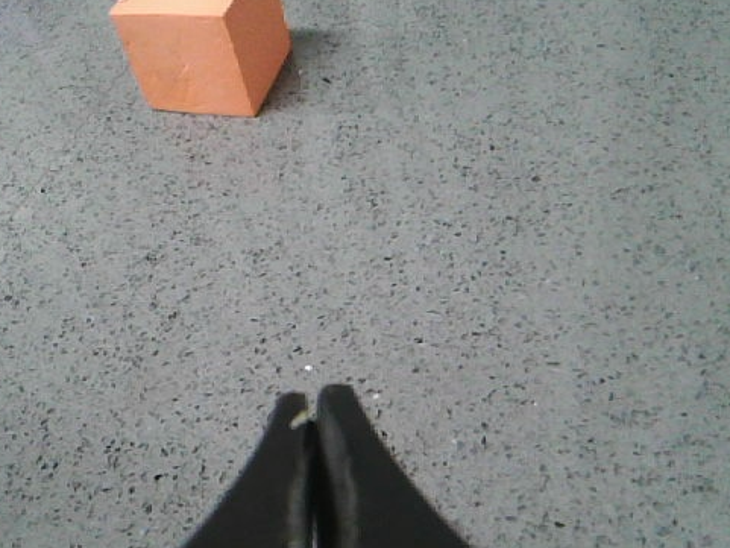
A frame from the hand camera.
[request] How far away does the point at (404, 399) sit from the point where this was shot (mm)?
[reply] It's roughly 264 mm from the lens.
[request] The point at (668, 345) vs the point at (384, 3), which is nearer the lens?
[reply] Should be the point at (668, 345).
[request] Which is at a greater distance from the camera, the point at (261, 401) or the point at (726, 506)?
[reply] The point at (261, 401) is the farther one.
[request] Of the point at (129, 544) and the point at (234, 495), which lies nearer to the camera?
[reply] It's the point at (234, 495).
